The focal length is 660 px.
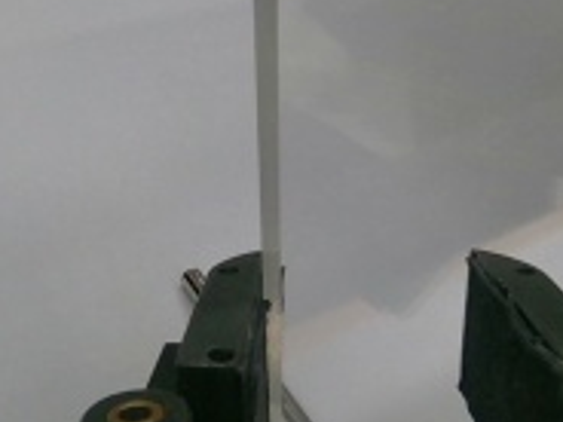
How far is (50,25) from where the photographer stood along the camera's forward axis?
224 millimetres

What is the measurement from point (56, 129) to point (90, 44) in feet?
0.133

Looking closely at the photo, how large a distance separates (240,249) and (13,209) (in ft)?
0.195

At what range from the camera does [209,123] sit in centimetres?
20.4

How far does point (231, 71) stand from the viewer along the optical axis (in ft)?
0.727

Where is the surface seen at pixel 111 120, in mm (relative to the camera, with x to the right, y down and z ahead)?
(-50, -26, 199)

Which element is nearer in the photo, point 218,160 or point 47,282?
point 47,282

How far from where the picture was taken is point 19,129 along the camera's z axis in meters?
0.192

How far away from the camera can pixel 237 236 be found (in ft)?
0.581

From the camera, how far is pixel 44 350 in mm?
148

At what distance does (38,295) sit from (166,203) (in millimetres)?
42

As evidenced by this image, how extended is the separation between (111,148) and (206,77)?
43 mm

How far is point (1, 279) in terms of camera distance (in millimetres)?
159

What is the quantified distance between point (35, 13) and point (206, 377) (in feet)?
0.625

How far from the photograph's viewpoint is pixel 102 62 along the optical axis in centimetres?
21.6

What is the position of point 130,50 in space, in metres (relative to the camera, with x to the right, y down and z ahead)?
(-0.049, -0.052, 0.222)

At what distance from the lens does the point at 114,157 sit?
190 mm

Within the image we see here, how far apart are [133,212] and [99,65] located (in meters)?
0.062

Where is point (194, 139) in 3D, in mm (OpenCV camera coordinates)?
(-26, -21, 199)
